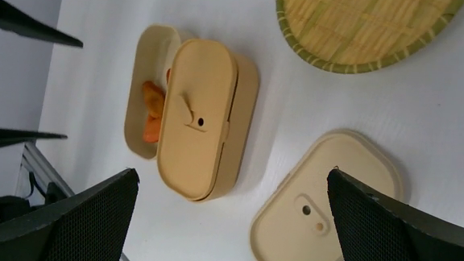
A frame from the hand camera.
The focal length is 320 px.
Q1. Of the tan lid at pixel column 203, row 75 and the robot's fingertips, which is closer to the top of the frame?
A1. the tan lid at pixel column 203, row 75

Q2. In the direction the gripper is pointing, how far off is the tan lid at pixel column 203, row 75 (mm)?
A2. 206 millimeters

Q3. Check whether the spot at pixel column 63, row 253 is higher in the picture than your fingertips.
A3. no

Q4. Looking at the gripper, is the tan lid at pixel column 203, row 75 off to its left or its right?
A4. left

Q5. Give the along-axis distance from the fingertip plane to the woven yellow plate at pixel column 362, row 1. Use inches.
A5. 8.0 inches

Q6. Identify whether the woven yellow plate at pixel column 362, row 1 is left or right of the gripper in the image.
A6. right

